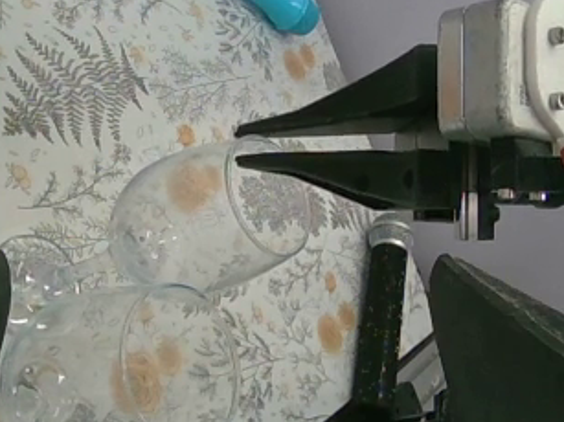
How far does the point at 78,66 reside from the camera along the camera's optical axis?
0.543 m

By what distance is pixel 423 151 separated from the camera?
0.910 feet

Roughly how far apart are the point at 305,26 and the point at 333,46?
0.163 metres

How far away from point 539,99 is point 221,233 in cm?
15.2

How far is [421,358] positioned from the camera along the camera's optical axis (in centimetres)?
84.6

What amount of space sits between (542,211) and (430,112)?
0.636 m

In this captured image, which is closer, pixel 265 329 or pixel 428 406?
pixel 265 329

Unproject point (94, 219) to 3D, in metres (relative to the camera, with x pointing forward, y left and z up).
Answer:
(0.513, 0.136, -0.006)

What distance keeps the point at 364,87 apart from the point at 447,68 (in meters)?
0.071

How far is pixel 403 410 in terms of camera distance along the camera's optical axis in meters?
0.760

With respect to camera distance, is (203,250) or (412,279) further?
(412,279)

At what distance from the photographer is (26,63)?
0.504 meters

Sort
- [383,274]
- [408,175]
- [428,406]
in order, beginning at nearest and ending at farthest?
[408,175]
[383,274]
[428,406]

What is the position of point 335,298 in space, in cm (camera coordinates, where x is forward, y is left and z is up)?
(73.8, -5.3, -8.7)

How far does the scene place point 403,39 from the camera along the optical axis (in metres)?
0.918

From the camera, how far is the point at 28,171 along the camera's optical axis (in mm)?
478

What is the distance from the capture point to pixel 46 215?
47.9 centimetres

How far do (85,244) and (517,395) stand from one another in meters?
0.427

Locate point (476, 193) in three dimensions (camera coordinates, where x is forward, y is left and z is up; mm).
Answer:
(277, -73, 7)

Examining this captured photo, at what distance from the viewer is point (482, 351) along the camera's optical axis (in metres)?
0.123

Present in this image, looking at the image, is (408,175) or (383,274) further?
(383,274)

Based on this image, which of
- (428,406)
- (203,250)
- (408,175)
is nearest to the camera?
(408,175)

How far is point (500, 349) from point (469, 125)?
128mm
